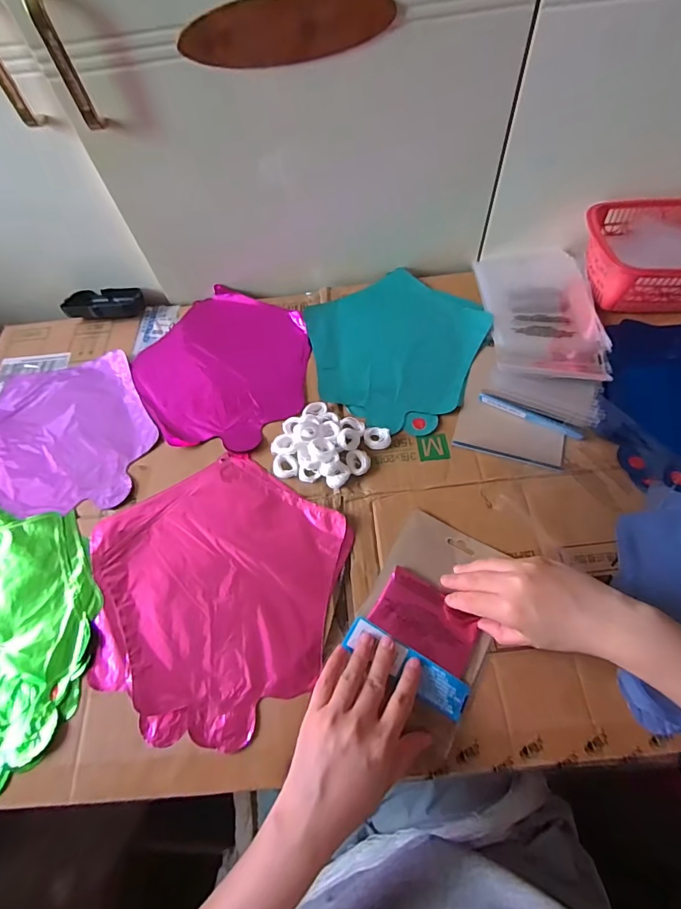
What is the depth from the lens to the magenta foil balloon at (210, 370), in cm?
56.1
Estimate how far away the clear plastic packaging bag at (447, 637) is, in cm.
40.7
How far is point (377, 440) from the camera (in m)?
0.477
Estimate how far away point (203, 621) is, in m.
0.420
